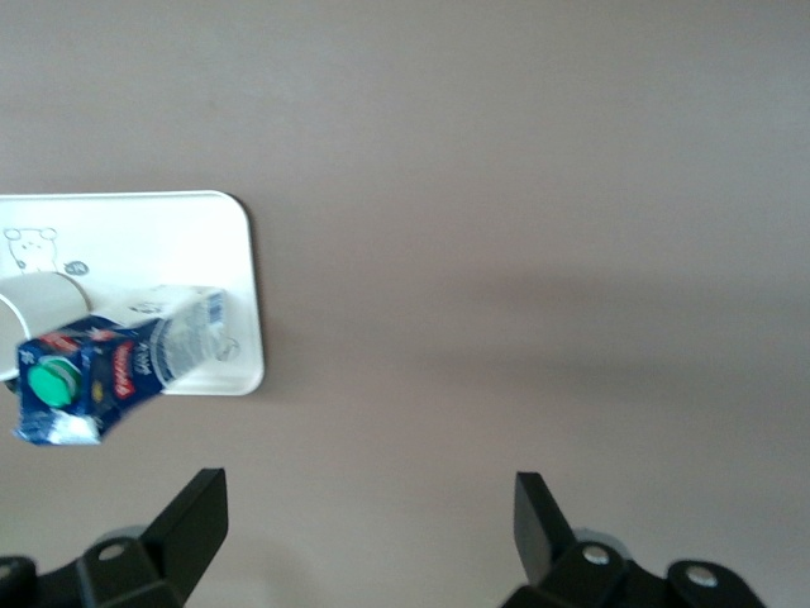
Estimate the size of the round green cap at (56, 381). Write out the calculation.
Real size: about 3.3 cm
Edges: (40, 365), (74, 399)
Size in the image = sqrt((74 - 40)^2 + (399 - 365)^2) = 48 px
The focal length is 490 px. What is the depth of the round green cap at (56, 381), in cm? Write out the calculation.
Distance = focal length * real size / size in the image = 490 * 3.3 / 48 = 33.7 cm
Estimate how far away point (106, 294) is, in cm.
53.3
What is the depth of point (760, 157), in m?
0.440
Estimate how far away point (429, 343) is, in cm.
51.6
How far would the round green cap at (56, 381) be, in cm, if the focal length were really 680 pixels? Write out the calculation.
Distance = focal length * real size / size in the image = 680 * 3.3 / 48 = 46.8 cm
